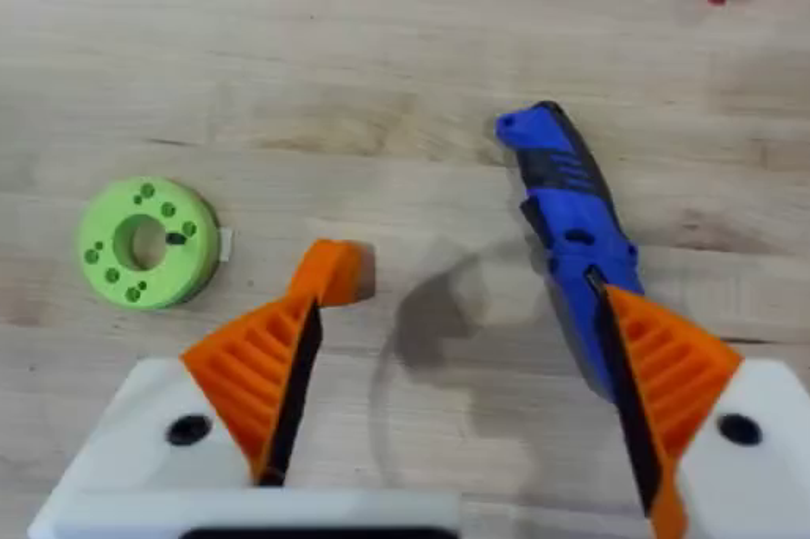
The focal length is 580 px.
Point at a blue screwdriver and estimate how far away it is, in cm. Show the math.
Location: (569, 221)
Edge pixels: (547, 260), (624, 233)
Size in pixels = sqrt((624 - 547)**2 + (260 - 233)**2) = 82 px
Actual size ~ 5.0 cm
Distance from the camera = focal length * actual size / size in pixels = 580 * 5.0 / 82 = 35.4 cm
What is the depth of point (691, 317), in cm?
38.3
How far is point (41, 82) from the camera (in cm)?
40.8
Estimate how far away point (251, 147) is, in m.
0.400
